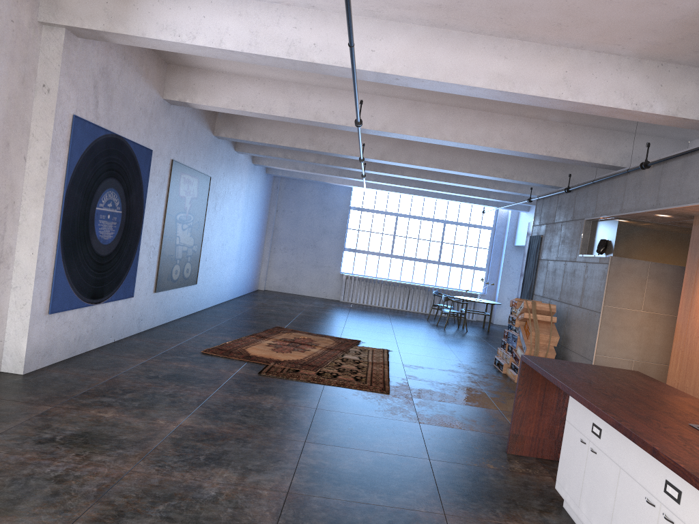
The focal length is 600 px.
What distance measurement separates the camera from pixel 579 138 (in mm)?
8793

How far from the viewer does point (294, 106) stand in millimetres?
8740

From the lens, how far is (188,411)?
224 inches

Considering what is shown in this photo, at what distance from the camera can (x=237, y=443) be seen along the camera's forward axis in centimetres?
501

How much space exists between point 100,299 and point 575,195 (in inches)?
297

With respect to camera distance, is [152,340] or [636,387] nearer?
[636,387]

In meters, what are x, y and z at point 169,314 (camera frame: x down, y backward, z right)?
(0.67, -10.46, -3.56)

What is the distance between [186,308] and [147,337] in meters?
2.59

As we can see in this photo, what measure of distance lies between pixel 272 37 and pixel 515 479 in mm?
4647

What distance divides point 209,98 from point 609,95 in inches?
218

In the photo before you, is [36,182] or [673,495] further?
[36,182]

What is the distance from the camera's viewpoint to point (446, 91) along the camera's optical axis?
6.22 meters

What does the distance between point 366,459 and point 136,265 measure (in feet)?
16.9

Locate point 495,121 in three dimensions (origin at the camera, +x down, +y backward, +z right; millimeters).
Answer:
(-2238, -8773, 1739)

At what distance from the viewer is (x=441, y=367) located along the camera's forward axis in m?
9.91

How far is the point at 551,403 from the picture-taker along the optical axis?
5787 millimetres

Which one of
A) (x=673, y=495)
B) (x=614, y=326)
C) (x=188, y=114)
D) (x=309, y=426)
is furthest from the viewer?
(x=188, y=114)

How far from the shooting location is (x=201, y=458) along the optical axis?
4585 mm

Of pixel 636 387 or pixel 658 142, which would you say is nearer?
pixel 636 387

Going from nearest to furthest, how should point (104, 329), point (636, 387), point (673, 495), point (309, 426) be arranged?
point (673, 495)
point (636, 387)
point (309, 426)
point (104, 329)

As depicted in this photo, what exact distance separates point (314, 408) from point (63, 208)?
339 centimetres

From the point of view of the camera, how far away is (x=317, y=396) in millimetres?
6897

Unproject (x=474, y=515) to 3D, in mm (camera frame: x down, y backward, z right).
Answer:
(1695, -4263, 699)
